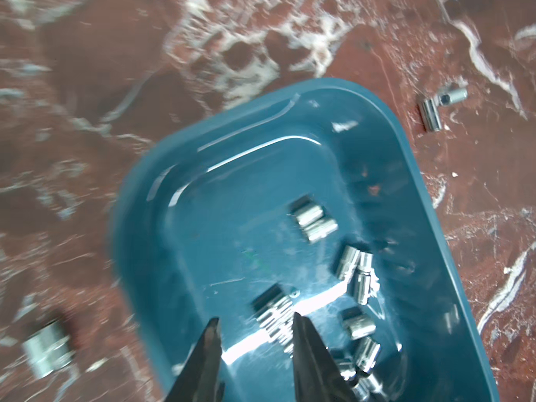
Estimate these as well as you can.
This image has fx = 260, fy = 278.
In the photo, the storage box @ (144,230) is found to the left of the gripper.
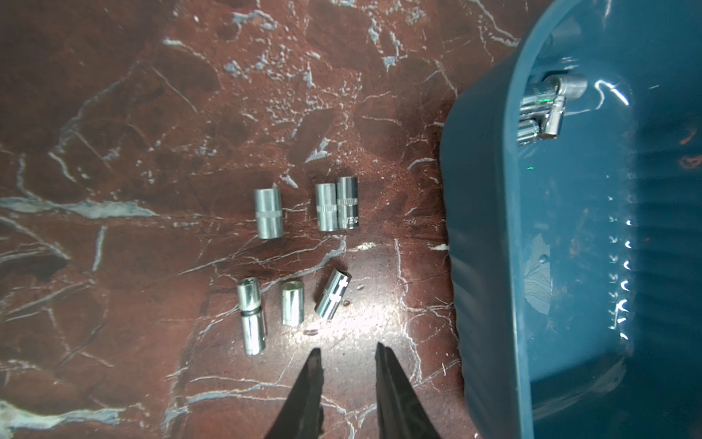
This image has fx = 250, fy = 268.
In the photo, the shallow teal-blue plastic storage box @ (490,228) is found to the right of the gripper.
